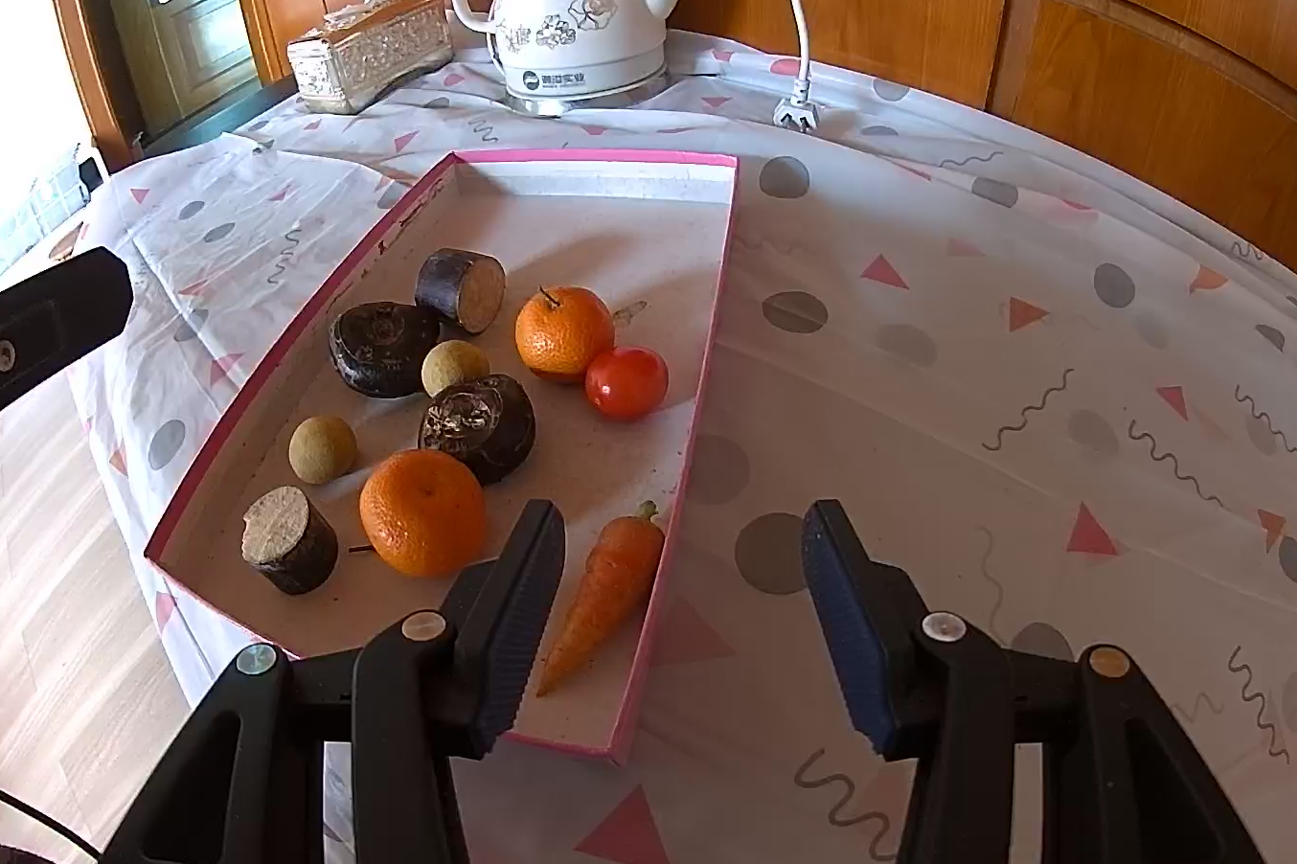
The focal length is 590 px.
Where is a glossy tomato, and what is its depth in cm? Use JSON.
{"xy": [625, 384], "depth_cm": 20.8}
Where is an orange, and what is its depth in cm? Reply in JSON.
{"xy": [561, 331], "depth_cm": 21.5}
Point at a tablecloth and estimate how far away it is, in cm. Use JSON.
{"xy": [1031, 310], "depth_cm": 27.6}
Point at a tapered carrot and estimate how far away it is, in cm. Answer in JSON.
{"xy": [604, 593], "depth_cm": 15.7}
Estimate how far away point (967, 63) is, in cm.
39.0
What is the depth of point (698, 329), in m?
0.255
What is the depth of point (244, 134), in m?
0.528
